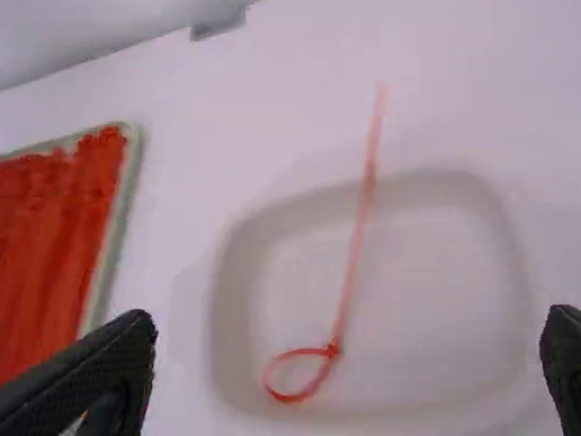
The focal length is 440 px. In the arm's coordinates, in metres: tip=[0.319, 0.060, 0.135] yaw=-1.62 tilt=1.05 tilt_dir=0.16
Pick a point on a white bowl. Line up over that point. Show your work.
White bowl: at (482, 234)
Going straight down, the gripper lands at: (460, 396)
Error right in the picture ~ 0.024 m
Error up in the picture ~ 0.084 m
Picture right, in the arm's axes = (cos(yaw), sin(yaw)) = (cos(-1.62), sin(-1.62)) = (-0.049, -0.999)
Picture up, in the arm's axes = (-sin(yaw), cos(yaw)) = (0.999, -0.049)
Move = error right * picture right + error up * picture up = 0.024 * (-0.049, -0.999) + 0.084 * (0.999, -0.049) = (0.083, -0.028) m
Target = tip + move = (0.319, 0.060) + (0.083, -0.028) = (0.402, 0.032) m
Length of the move = sqrt(0.083**2 + (-0.028)**2) = 0.088 m
Lined up before moving (within 0.02 m)? 0.088 >= 0.02, so no
